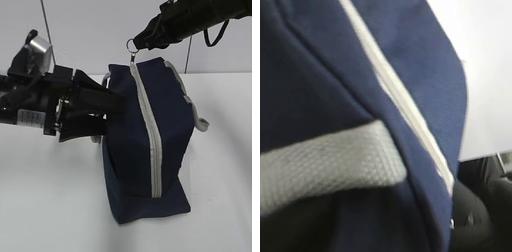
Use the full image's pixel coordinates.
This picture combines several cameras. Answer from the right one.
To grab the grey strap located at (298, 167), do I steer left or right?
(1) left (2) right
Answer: 1
